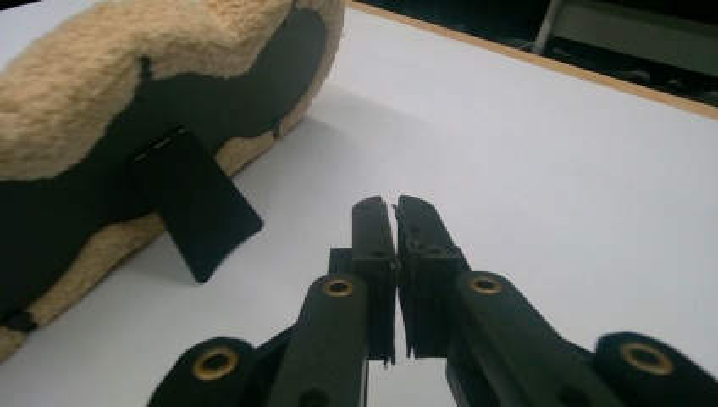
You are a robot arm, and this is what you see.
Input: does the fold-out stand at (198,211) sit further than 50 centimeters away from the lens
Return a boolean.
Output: False
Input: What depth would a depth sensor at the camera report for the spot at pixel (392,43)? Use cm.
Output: 41.8
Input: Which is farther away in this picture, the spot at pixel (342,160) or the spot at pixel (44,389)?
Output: spot at pixel (342,160)
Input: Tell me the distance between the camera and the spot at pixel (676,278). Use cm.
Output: 22.0
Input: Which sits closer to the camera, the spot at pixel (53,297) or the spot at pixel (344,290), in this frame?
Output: spot at pixel (344,290)
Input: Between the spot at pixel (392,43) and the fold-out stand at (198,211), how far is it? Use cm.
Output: 30.8
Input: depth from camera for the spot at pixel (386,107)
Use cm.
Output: 32.5
